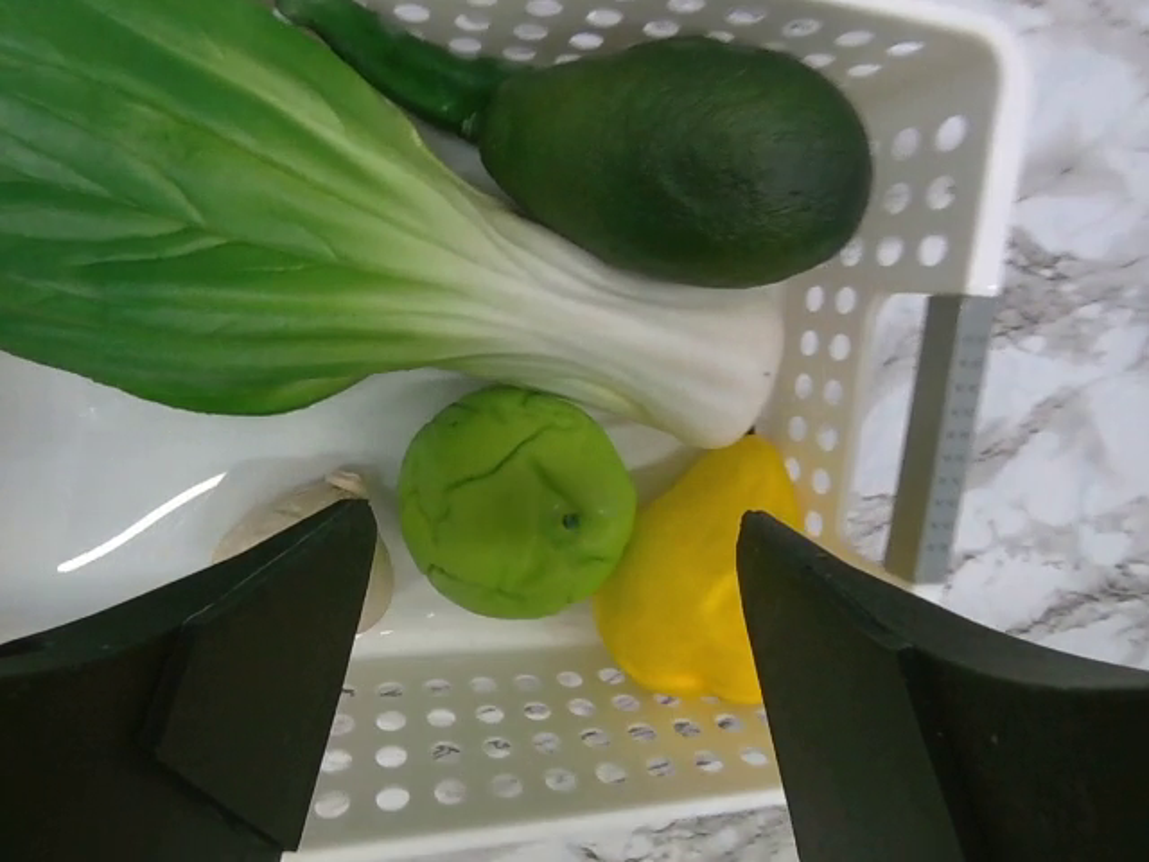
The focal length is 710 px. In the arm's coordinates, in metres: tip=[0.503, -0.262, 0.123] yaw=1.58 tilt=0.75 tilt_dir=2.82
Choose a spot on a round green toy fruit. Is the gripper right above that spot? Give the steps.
Round green toy fruit: at (516, 489)
Where the gripper would land: (520, 495)
Gap right in the image ≈ -0.001 m
Gap up in the image ≈ 0.001 m
Image right, in the arm's axes = (cos(yaw), sin(yaw)) = (cos(1.58), sin(1.58)) = (-0.009, 1.000)
Image up, in the arm's axes = (-sin(yaw), cos(yaw)) = (-1.000, -0.009)
Move = gap right × image right + gap up × image up = -0.001 × (-0.009, 1.000) + 0.001 × (-1.000, -0.009) = (-0.001, -0.001) m
New position = tip + move = (0.503, -0.262) + (-0.001, -0.001) = (0.502, -0.263) m
Distance to move = √((-0.001)² + (-0.001)²) = 0.001 m
Lined up (within 0.02 m)? 0.001 < 0.02, so yes
